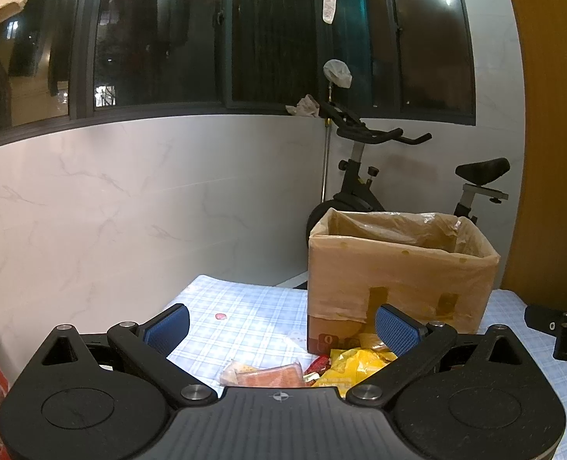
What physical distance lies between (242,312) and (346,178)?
1.032 meters

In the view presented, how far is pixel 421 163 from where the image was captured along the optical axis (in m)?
1.379

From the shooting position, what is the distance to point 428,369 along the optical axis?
68 millimetres

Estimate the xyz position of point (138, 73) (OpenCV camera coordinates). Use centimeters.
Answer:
(-68.6, -74.7, 110.8)

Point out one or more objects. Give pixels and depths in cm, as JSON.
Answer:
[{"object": "blue-checked worktop", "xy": [249, 317], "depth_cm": 58.0}]

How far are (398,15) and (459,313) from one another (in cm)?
179.6

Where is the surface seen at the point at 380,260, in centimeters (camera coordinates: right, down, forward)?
(13.9, 4.3, 40.1)

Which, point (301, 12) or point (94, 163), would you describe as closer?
point (94, 163)

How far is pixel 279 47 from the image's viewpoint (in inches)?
62.47

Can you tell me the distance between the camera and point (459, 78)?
3.734ft

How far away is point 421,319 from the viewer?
40.3cm

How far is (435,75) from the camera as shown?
1263mm

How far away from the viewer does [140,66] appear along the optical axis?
1.104m

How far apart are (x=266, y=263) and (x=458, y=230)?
4.017 feet

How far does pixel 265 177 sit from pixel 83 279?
1.016 metres

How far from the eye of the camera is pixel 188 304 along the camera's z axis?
62.7 cm

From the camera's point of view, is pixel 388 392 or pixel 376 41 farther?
pixel 376 41
